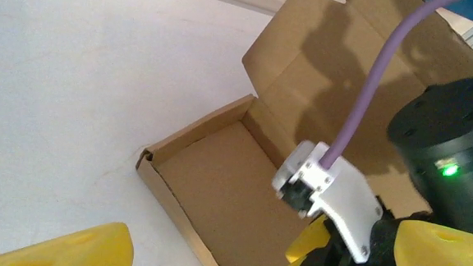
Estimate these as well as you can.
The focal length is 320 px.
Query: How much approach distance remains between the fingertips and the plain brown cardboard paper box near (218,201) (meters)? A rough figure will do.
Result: 0.22
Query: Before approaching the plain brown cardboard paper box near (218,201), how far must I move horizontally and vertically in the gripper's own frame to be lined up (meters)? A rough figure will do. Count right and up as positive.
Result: [-0.05, -0.18]
